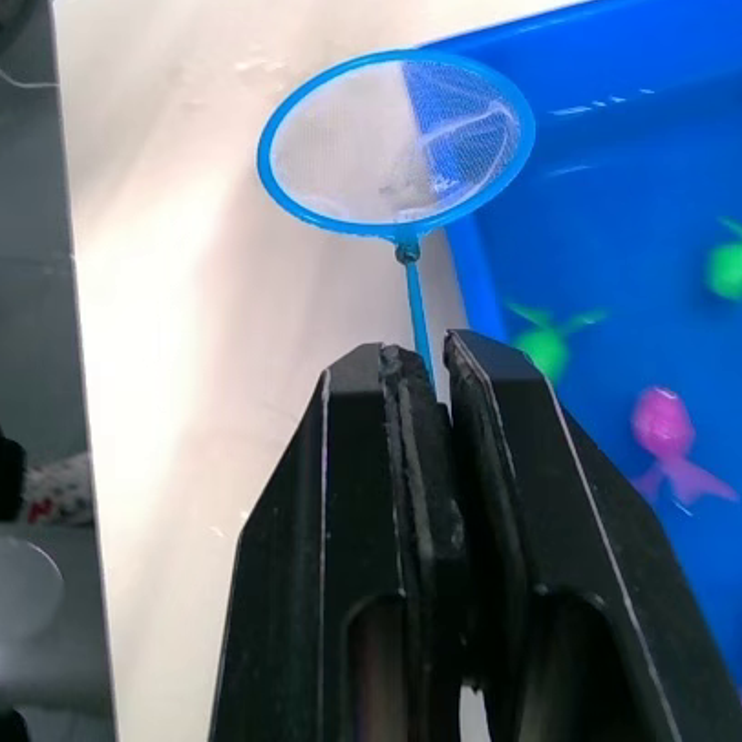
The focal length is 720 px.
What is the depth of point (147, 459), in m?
0.305
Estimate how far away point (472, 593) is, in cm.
6.1
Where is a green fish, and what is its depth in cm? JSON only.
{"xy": [543, 344], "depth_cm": 25.7}
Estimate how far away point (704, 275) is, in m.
0.261
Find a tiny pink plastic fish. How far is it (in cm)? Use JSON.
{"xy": [660, 421], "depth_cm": 22.8}
